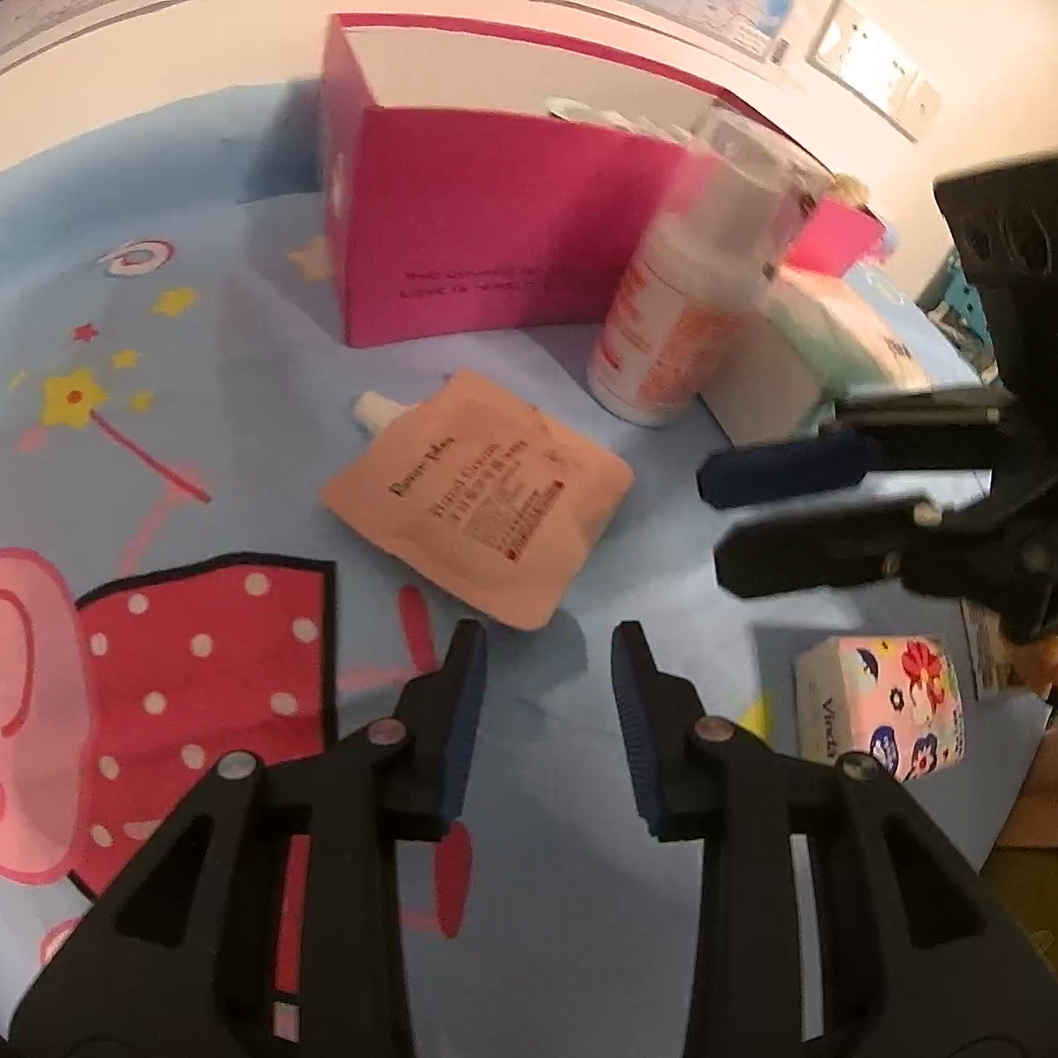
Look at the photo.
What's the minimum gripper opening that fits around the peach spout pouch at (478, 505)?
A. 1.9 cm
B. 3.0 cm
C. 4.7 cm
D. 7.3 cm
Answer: D
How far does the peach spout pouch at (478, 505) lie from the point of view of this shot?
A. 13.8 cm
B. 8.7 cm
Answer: A
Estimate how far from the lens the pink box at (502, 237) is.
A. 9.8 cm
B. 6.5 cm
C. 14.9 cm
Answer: C
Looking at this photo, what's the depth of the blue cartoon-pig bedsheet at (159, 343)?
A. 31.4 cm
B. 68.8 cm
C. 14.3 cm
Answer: C
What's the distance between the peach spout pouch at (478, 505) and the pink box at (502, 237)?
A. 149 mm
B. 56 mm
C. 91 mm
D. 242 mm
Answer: C
